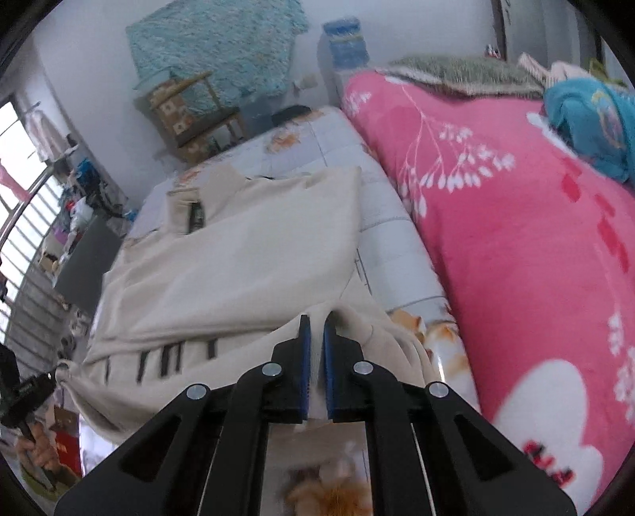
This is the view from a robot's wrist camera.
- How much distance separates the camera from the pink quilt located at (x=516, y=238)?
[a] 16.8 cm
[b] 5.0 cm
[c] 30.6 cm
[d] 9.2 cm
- a
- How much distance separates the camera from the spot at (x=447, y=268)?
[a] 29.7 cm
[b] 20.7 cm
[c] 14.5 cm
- b
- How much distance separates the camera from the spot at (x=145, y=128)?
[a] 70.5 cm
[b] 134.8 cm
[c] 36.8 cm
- b
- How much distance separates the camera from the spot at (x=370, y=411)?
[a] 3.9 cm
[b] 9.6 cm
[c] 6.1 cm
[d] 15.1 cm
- c
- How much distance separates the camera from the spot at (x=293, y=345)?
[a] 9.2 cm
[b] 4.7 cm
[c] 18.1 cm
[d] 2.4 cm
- a
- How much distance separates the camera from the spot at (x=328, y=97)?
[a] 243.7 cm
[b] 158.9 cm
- b
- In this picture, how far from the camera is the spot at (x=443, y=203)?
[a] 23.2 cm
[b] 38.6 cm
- a
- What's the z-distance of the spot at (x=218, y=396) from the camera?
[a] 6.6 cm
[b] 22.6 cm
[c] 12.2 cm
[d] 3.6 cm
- a
